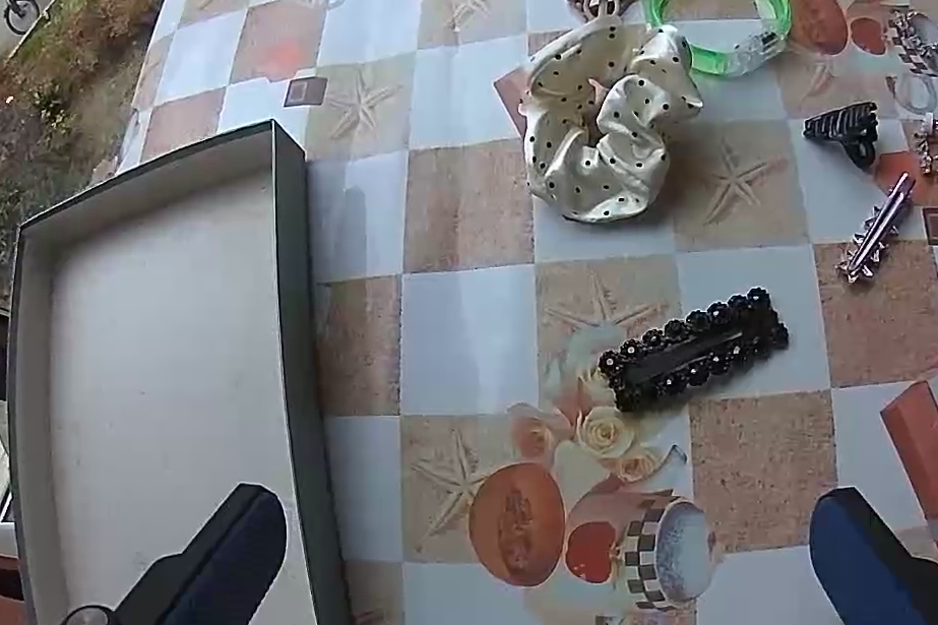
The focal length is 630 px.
> For someone being photographed and looking back at this camera, is the black beaded hair clip on their right or left?
Left.
> Want the grey box @ column 295, row 349 closer to the image centre? Push it from which side, left or right?
Left.
